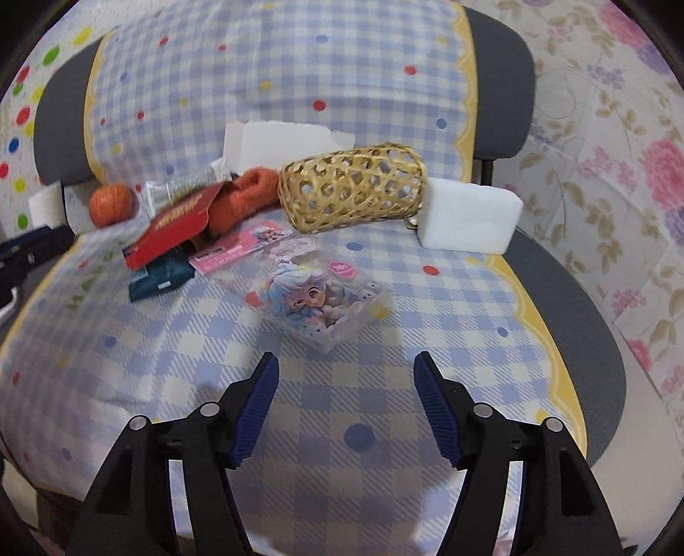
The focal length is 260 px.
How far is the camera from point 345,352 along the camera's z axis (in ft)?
0.507

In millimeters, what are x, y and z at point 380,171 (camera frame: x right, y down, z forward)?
(33, -111, 226)

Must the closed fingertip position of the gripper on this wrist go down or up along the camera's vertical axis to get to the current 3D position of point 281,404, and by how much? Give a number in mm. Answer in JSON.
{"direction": "down", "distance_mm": 21}

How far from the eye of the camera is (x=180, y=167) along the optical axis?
0.280m

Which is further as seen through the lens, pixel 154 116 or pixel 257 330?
pixel 154 116

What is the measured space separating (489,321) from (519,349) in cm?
3.3

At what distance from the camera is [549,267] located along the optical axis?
0.245 metres

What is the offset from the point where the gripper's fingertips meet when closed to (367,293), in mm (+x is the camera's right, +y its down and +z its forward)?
(13, -35, 41)

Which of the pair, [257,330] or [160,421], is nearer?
[160,421]

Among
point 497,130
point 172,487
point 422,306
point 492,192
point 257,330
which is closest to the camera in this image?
point 172,487

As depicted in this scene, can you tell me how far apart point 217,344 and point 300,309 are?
0.054 metres

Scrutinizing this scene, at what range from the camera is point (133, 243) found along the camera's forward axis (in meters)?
0.161

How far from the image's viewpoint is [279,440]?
0.110 metres

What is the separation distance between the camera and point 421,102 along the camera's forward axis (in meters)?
0.264

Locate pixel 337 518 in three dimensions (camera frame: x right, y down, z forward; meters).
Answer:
(-0.003, 0.104, 0.088)

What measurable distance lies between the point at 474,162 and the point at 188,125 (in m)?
0.409

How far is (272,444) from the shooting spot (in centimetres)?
10.8

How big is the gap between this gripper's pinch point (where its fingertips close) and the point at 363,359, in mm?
26

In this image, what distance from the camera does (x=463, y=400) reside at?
0.259ft

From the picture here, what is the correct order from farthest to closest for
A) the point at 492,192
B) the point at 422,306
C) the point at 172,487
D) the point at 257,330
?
the point at 492,192 → the point at 422,306 → the point at 257,330 → the point at 172,487

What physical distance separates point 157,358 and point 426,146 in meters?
0.366

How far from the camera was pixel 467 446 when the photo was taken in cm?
6.1

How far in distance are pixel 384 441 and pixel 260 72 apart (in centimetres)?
38.5

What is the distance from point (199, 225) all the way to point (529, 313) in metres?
0.267

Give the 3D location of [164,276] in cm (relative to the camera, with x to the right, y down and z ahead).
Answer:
(-13.6, -1.2, 16.5)

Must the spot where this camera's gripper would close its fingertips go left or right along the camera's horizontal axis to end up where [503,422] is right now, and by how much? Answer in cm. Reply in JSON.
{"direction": "right", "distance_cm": 4.9}

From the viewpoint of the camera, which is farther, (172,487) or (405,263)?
(405,263)
